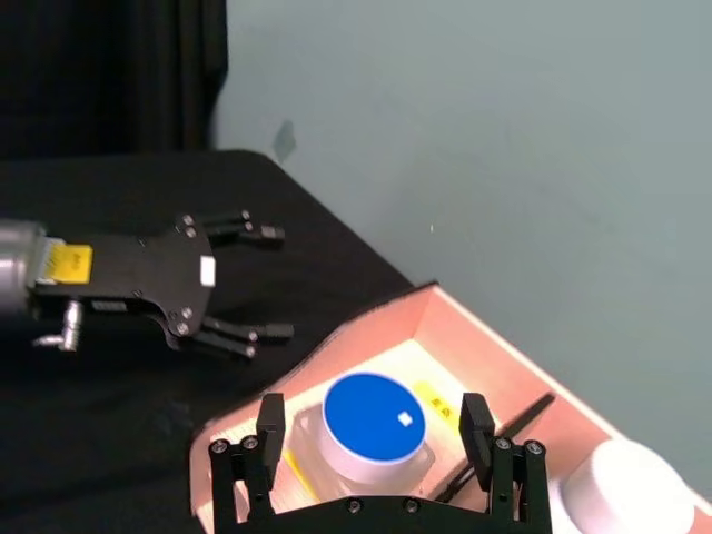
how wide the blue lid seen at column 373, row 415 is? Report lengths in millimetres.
51 mm.
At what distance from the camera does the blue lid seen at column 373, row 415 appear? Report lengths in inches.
8.5 in.
